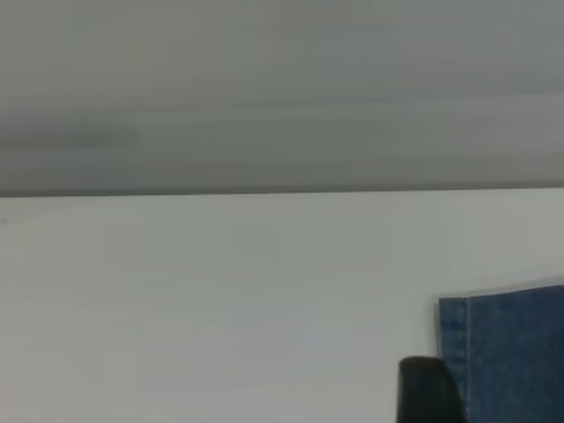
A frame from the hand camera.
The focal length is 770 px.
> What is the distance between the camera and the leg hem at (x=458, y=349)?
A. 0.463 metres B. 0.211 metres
A
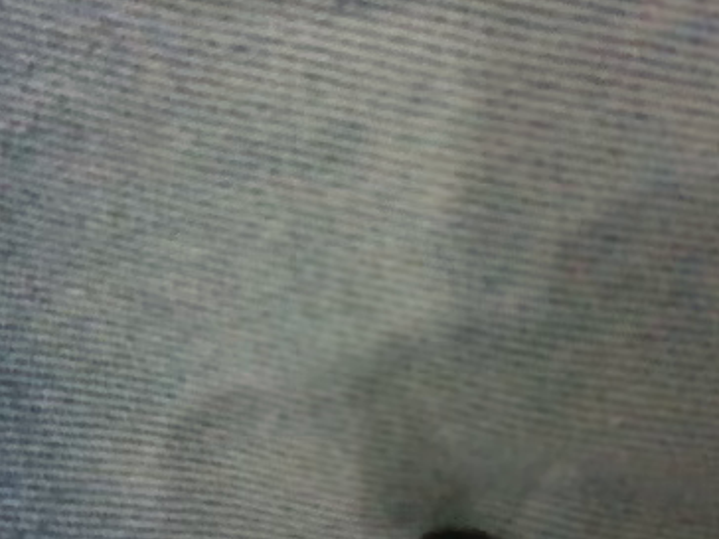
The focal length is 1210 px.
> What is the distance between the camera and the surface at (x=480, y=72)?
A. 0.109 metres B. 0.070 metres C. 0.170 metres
A
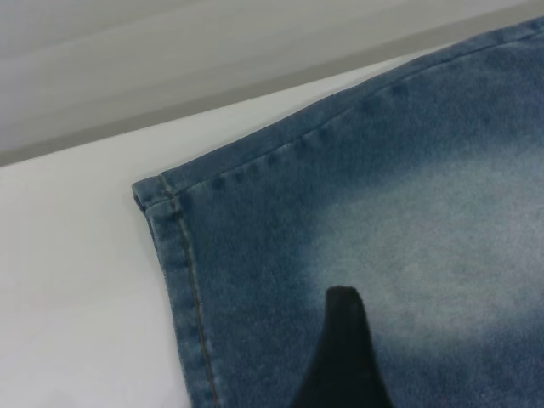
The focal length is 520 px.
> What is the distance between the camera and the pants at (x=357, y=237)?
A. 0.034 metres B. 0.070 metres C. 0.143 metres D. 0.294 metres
D
